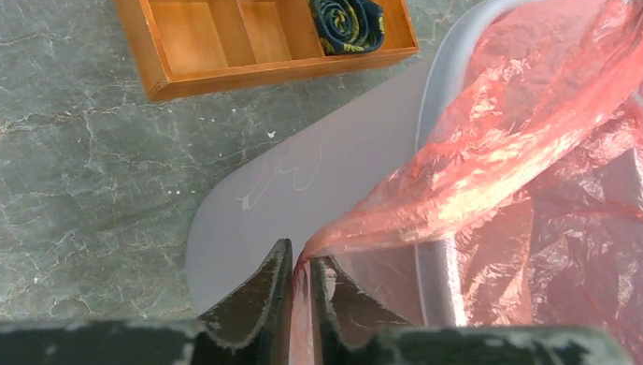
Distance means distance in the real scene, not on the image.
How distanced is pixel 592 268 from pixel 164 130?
342mm

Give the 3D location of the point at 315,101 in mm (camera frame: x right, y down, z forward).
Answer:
(-8, -91, 463)

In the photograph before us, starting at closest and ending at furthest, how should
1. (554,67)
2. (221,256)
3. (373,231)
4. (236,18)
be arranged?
(373,231) < (554,67) < (221,256) < (236,18)

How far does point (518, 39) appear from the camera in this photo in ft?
0.543

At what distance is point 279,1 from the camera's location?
1.427 ft

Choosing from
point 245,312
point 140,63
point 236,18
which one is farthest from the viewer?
point 236,18

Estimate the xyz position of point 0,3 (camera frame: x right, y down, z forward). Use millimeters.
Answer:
(-231, -129, 284)

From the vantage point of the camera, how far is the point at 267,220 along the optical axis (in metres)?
0.235

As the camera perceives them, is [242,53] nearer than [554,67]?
No

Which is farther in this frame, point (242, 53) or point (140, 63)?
point (242, 53)

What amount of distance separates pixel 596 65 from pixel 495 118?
54 mm

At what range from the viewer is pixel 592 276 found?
10.81 inches

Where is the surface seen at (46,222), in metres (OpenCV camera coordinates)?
(-0.196, 0.028, 0.277)

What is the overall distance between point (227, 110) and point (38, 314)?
22.7 centimetres

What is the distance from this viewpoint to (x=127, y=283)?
0.304 m

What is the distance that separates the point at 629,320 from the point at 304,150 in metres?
0.232

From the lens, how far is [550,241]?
0.288m

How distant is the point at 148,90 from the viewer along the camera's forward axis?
1.096 feet

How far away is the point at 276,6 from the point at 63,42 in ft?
0.716

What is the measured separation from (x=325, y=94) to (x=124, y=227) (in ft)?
0.882

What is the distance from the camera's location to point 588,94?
5.98 inches

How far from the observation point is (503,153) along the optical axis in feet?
0.443

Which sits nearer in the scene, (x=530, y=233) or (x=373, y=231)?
(x=373, y=231)
